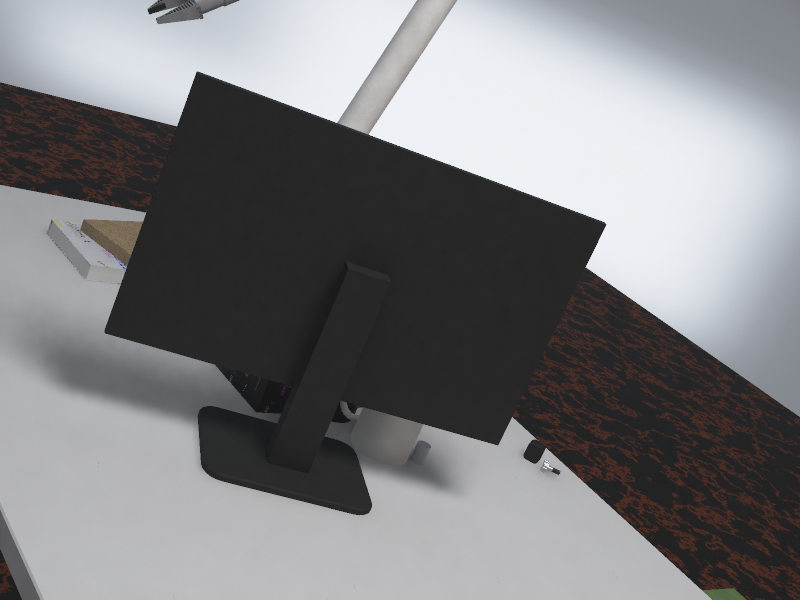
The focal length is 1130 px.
The camera is separated from the monitor at [341, 285] by 131 cm.
In this photo, of the charger at [534, 451] and the point at [212, 440], the more distant one is the charger at [534, 451].
The distance separating the monitor at [341, 285] and the cap at [420, 452] is roughly 36 cm.
